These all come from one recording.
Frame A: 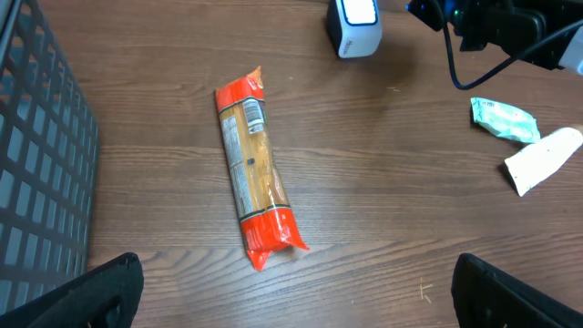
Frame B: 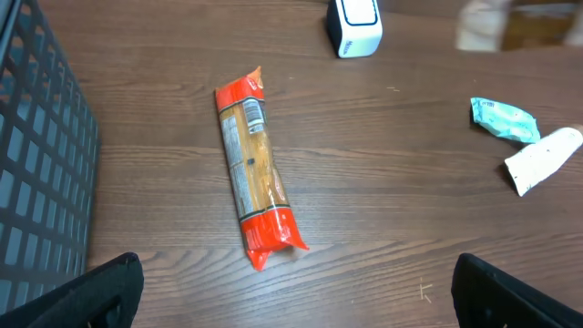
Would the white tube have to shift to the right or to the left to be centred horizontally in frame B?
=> left
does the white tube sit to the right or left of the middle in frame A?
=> right
